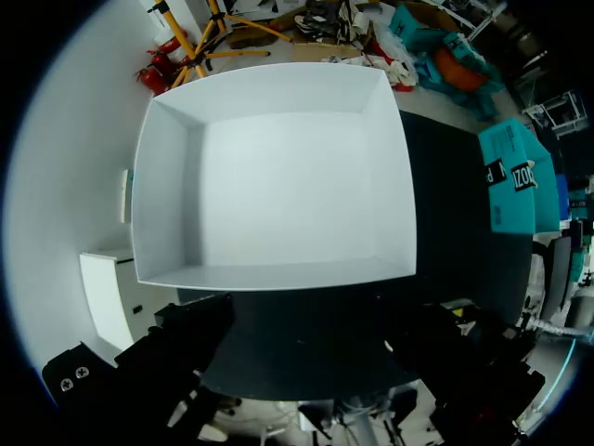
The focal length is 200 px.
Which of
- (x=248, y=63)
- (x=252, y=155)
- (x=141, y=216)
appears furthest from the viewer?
(x=248, y=63)

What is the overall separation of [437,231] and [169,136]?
56.9 centimetres

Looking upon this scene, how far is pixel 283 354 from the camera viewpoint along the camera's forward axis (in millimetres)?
347

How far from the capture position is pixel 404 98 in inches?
43.87

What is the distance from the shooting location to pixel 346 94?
0.275m

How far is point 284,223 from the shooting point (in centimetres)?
34.3

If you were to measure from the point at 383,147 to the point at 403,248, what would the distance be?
6.03 inches

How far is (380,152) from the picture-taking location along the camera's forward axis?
0.282 metres

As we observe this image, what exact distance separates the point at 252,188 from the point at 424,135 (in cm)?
39.2

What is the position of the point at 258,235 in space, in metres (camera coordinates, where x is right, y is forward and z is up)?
(-0.077, 0.343, -0.013)

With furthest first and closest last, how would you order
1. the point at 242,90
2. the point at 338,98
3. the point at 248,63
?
the point at 248,63 → the point at 338,98 → the point at 242,90

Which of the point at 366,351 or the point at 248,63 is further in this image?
the point at 248,63

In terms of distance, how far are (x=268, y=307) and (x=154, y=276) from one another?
0.699ft

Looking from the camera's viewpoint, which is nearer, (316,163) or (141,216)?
(141,216)

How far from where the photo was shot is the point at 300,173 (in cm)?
34.2

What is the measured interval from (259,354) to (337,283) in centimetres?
27.8

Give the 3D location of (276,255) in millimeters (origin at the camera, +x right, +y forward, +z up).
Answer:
(-46, 344, -48)

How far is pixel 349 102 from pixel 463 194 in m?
0.338

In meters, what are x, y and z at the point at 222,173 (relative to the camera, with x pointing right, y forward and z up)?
(-0.151, 0.341, 0.104)

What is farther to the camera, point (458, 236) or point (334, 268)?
point (458, 236)

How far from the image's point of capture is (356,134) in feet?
1.124

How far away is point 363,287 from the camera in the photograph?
346mm

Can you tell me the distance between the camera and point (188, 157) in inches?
13.37
